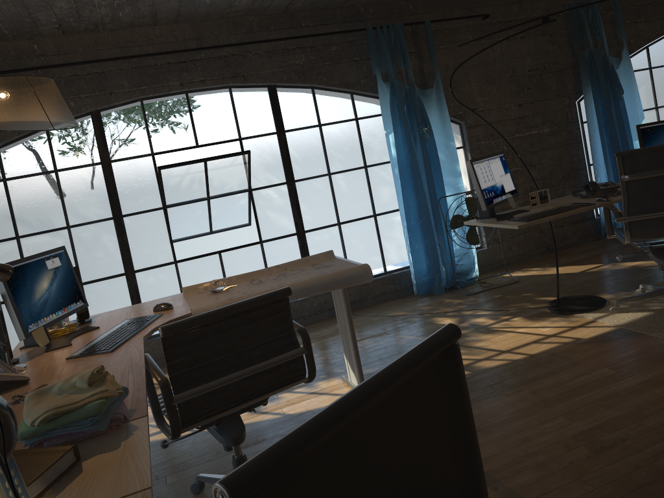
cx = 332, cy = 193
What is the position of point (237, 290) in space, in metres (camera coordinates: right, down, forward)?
(-0.47, 0.48, 2.82)

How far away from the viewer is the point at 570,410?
2.52 meters

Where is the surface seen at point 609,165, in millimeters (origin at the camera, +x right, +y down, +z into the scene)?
(2652, -271, 5462)

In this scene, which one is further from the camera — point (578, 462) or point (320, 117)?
point (320, 117)

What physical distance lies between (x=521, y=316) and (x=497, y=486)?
1.91 metres

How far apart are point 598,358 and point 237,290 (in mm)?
1906

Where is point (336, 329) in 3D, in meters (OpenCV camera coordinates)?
(0.03, 1.04, 4.39)

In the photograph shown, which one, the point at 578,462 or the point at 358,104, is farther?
the point at 358,104

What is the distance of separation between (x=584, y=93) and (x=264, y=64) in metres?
3.07

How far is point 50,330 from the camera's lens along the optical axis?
257 cm

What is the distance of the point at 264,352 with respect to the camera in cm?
207

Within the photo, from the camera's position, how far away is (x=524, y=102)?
5.37m

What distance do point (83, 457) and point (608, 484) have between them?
1.72 m

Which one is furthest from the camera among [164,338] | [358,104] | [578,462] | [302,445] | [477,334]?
[358,104]

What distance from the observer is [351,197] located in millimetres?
15921

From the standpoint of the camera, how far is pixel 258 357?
2.05 m

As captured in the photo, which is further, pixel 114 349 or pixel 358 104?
pixel 358 104

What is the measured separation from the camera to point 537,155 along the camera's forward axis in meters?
5.42

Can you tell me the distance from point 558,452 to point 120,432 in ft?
5.53

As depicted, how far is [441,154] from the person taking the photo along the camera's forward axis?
4930mm

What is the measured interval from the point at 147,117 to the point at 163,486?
981 inches

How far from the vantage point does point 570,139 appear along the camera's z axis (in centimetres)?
554

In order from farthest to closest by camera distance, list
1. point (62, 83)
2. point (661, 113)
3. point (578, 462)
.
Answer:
point (661, 113), point (62, 83), point (578, 462)
